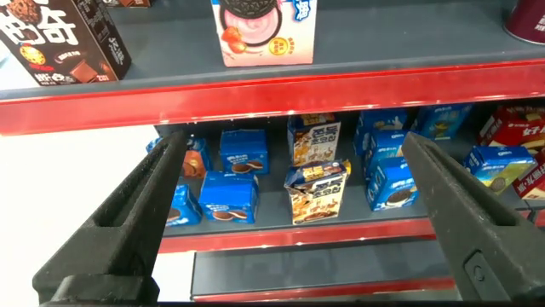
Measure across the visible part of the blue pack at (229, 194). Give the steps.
Physical size ≈ 10.4 cm
Edge pixels: (227, 221), (231, 173)
Size in pixels = √((231 − 227)² + (221 − 173)²) = 48 px
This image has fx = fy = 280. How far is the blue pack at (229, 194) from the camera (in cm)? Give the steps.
Depth = focal length × physical size ÷ size in pixels = 280 × 10.4 ÷ 48 = 60.7 cm
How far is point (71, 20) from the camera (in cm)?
23.5
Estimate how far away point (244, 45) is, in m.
0.273
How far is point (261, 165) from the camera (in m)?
0.657
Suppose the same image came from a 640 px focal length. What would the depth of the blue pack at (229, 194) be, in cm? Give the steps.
Depth = focal length × physical size ÷ size in pixels = 640 × 10.4 ÷ 48 = 138.7 cm
